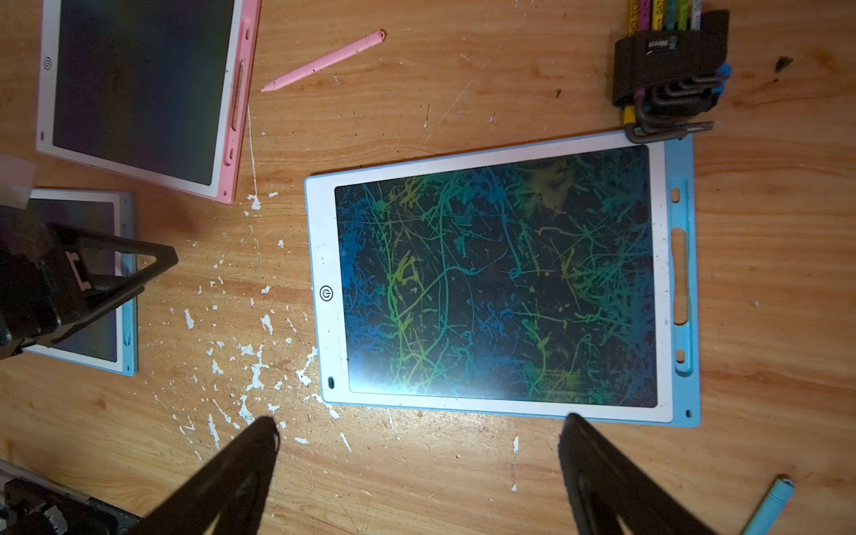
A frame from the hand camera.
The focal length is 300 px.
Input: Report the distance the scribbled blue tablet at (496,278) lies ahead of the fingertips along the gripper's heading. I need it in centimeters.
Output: About 13.7 cm along the axis.
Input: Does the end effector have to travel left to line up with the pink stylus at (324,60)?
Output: yes
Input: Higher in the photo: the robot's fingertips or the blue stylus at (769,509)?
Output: The robot's fingertips are higher in the photo.
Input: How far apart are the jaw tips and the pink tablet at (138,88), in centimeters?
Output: About 42.7 cm straight-line.
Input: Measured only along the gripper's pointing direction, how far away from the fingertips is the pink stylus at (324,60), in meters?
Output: 0.238 m forward.
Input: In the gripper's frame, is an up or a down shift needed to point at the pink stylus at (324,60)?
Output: Move the gripper up.
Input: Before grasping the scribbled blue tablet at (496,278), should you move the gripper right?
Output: yes
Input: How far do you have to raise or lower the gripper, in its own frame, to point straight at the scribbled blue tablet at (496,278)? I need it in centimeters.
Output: Shift 2.4 cm down.
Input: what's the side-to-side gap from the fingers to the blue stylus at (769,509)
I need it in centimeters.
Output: It comes to 22.3 cm to the right.
